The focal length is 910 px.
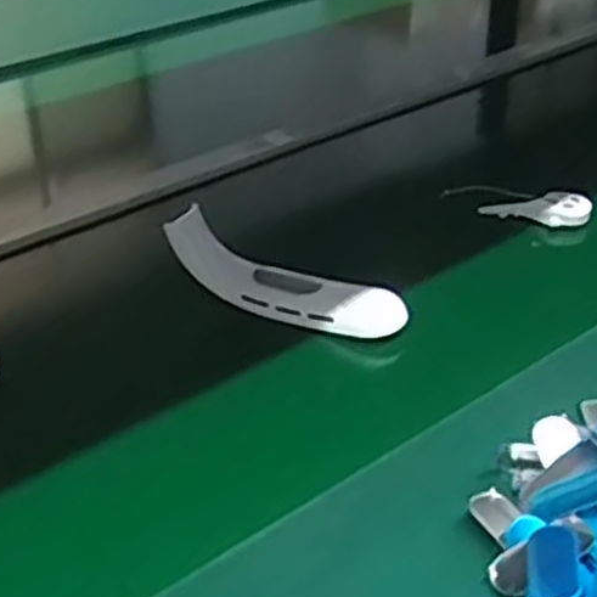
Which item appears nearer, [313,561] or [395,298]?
[313,561]

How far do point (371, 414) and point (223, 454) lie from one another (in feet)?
0.38

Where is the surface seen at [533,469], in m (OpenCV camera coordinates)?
(0.138, 0.100, 0.548)

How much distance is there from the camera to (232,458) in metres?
0.67

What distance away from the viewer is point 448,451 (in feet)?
1.86

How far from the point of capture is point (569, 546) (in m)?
0.48

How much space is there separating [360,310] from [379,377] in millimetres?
52

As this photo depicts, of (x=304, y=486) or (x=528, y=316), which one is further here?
(x=528, y=316)

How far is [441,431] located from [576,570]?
0.13 m

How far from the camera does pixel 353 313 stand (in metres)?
0.68

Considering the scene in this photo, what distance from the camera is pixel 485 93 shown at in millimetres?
1650

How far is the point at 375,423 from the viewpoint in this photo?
2.255 ft

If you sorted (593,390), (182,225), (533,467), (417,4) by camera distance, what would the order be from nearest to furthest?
(533,467) → (593,390) → (182,225) → (417,4)

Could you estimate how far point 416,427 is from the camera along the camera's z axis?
689 millimetres

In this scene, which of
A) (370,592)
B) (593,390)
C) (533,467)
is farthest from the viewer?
(593,390)

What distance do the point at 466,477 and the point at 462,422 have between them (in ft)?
0.11

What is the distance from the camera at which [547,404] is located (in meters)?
0.61

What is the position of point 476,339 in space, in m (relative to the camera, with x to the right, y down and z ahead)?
(0.142, 0.033, 0.740)

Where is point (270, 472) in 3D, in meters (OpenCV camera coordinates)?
(-0.021, 0.128, 0.678)

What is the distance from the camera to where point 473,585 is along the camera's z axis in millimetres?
496

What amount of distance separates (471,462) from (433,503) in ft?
0.14

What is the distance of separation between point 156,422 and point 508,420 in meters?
0.25
